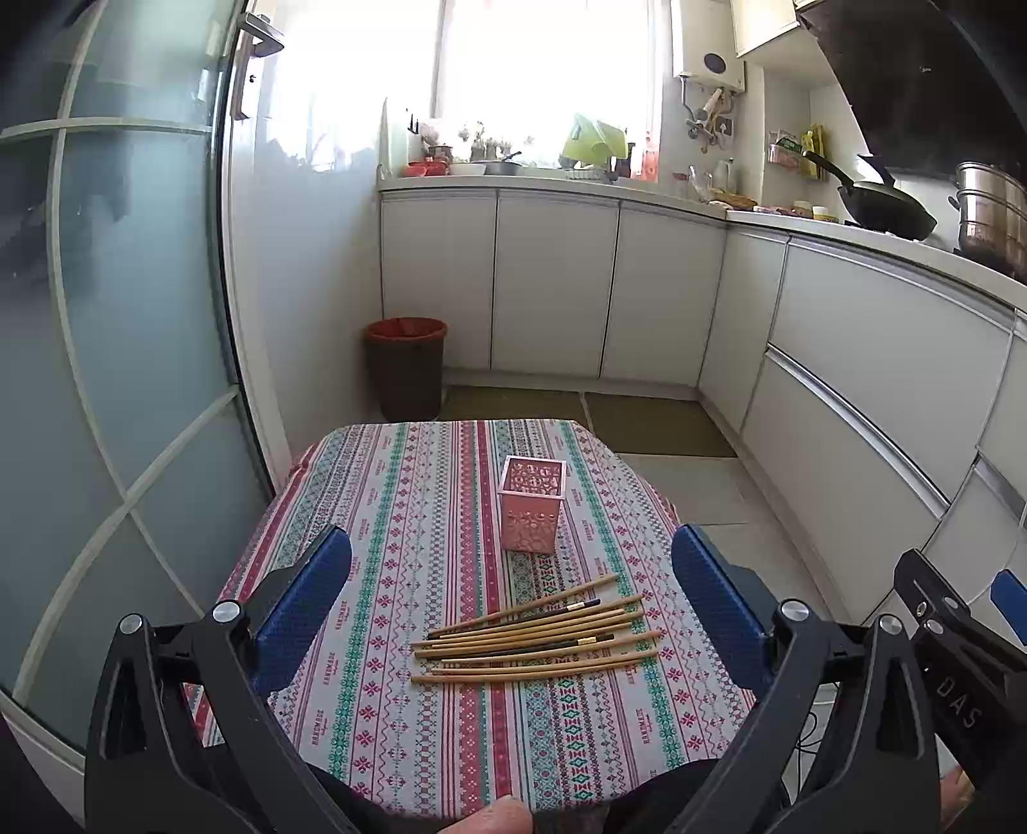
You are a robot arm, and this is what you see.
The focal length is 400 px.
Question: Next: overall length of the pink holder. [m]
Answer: 0.121 m, roughly.

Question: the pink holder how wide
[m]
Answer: Something like 0.069 m.

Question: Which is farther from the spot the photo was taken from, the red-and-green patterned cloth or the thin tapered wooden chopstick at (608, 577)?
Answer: The red-and-green patterned cloth is further away.

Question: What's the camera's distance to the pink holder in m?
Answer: That's 0.443 m.

